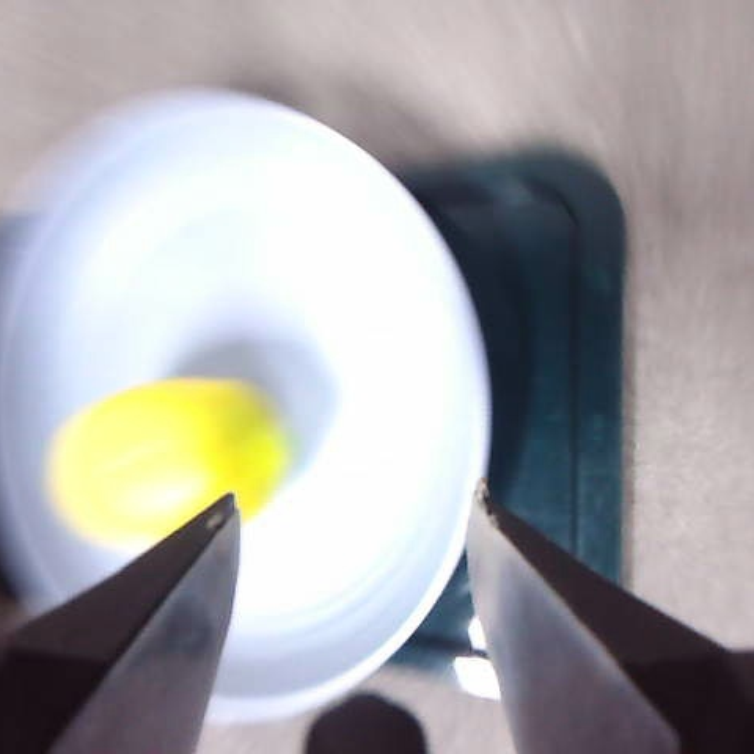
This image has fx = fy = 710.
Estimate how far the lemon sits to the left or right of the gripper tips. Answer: 2.4 in left
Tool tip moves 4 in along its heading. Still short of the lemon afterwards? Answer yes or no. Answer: No
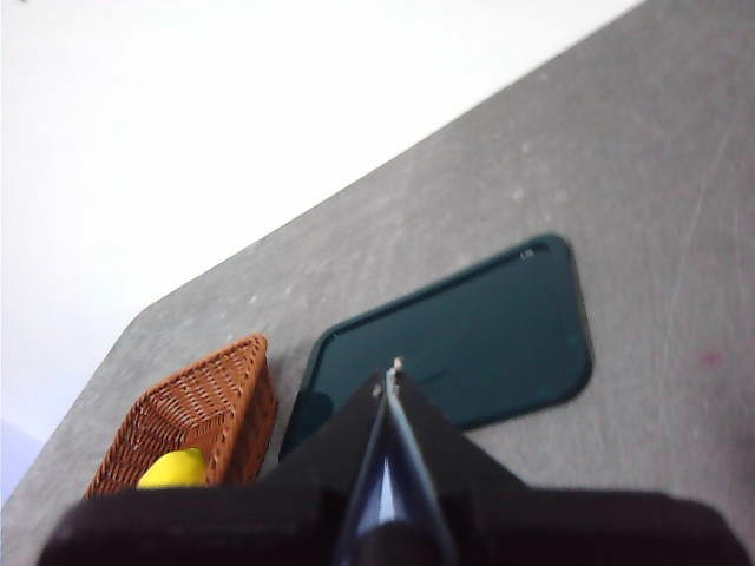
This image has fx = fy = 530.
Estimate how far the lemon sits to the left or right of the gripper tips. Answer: 6.7 in left
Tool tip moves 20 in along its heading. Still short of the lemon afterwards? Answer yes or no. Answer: No
